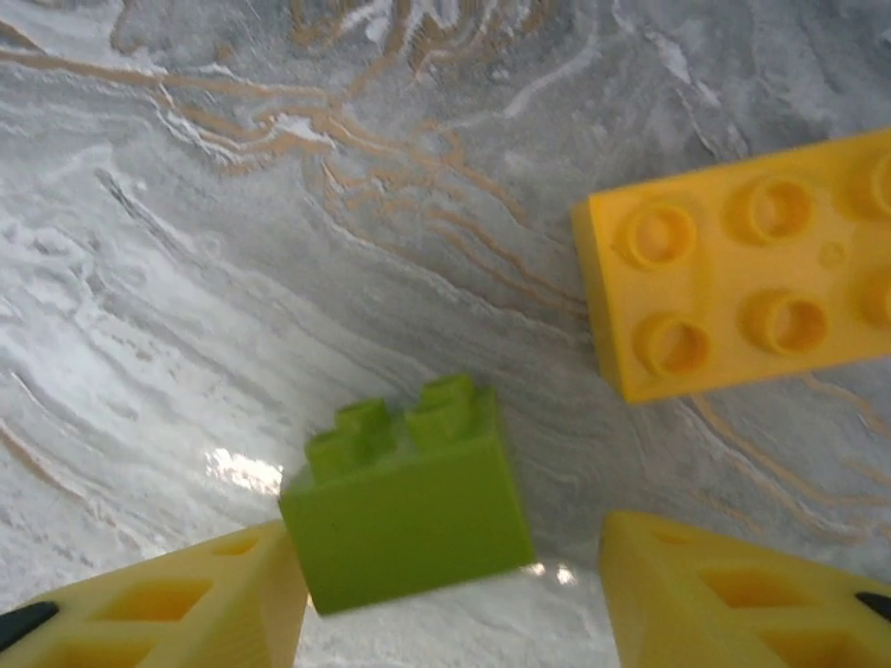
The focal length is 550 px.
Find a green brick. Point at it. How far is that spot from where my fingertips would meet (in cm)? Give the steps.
Where the fingertips would meet: pixel (453, 540), depth ≈ 9.3 cm
Green brick: pixel (400, 507), depth ≈ 7.2 cm
Forward = object depth − fingertip depth = 7.2 − 9.3 = -2.1 cm
Right of the fingertips ≈ -0.7 cm
Down from the fingertips ≈ -1.2 cm
Total distance = √(forward² + right² + down²) = √((-2.1)² + (-0.7)² + (-1.2)²) = 2.5 cm
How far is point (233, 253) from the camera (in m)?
0.101
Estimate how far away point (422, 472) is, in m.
0.072
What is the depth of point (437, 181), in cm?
9.7
